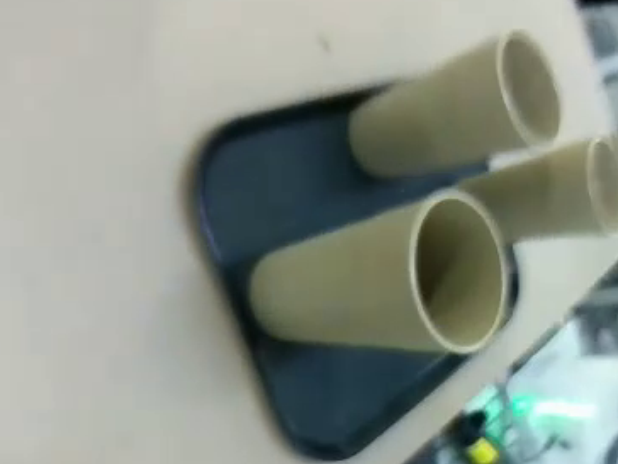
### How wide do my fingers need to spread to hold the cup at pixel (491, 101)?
2.9 in wide.

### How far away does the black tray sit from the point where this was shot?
Its depth is about 17.2 in.

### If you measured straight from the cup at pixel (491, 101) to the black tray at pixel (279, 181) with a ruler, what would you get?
Looks like 6.3 in.

